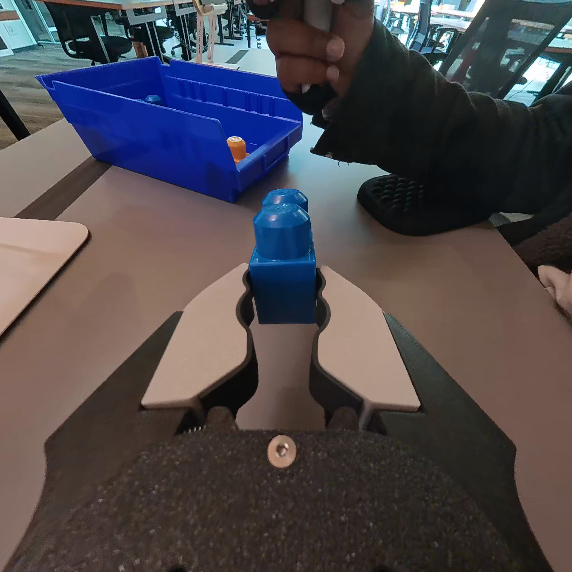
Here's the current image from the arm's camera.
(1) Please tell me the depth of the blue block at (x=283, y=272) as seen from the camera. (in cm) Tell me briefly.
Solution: Roughly 11.4 cm from the viewpoint.
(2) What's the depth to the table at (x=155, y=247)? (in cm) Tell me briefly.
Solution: 26.8 cm, roughly.
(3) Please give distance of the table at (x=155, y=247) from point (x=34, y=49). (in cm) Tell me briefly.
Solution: Just about 677.9 cm.
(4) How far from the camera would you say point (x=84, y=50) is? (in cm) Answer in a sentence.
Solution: It's about 233.1 cm away.
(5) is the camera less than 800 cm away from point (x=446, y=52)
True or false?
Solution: true
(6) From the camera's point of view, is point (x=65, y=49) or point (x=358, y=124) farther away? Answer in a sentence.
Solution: Point (x=65, y=49) is deeper.
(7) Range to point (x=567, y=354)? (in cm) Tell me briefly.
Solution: About 21.0 cm.
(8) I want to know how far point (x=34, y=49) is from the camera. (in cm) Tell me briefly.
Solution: 401.6 cm, roughly.
